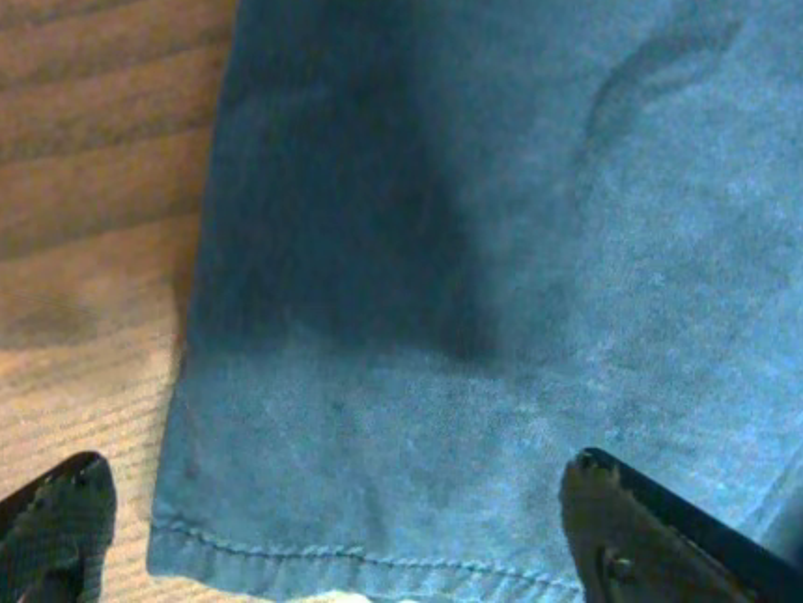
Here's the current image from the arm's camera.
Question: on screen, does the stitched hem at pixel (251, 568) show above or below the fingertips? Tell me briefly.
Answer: In the camera image, the stitched hem at pixel (251, 568) is below the fingertips.

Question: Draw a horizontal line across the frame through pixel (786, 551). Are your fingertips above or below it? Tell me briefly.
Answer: In the frame, the fingertips are above pixel (786, 551).

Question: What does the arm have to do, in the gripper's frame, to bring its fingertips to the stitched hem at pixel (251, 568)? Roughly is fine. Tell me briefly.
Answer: About 1 inch left, 2 inches down and 1 inch forward.

